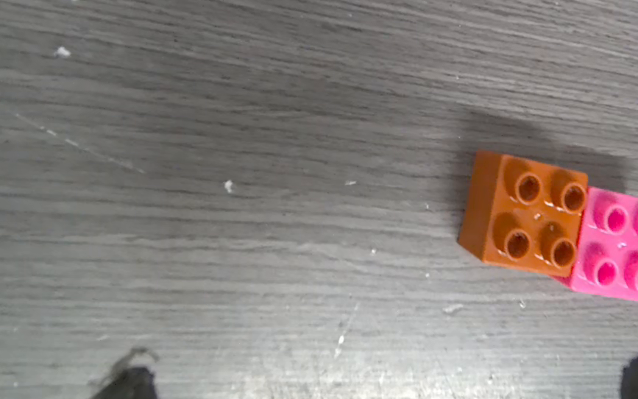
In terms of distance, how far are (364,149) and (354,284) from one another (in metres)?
0.040

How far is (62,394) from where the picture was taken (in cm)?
15.5

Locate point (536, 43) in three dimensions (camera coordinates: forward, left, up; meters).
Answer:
(0.157, -0.076, 0.050)

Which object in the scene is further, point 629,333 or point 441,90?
point 629,333

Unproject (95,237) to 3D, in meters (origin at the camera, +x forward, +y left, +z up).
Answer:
(0.149, 0.060, -0.008)

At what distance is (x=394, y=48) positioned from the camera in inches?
5.94

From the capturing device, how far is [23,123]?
141mm

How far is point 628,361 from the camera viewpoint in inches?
7.16

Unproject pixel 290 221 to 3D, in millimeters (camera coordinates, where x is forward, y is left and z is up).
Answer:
(156, 7, -5)

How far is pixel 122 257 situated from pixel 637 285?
155 mm

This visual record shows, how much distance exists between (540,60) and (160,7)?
123 mm

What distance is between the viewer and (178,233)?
0.151 m

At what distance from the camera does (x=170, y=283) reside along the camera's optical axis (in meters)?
0.153

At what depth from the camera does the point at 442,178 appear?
160 millimetres

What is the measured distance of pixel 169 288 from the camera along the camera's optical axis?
15.4cm

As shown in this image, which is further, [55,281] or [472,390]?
[472,390]

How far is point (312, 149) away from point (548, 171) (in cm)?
7.3

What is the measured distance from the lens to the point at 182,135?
0.483 ft

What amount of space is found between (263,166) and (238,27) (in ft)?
0.128
